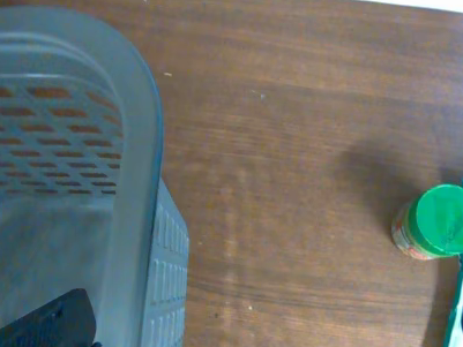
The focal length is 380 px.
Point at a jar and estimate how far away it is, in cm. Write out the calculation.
Position in the image: (439, 220)
Endpoints: (420, 198), (457, 254)
Size in the image = sqrt((457 - 420)^2 + (254 - 198)^2) = 67 px
Real size ≈ 6.2 cm
Distance = focal length * real size / size in the image = 380 * 6.2 / 67 = 35.2 cm
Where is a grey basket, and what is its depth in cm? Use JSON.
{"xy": [44, 216], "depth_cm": 41.4}
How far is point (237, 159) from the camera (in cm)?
45.8
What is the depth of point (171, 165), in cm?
45.5
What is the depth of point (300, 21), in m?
0.519
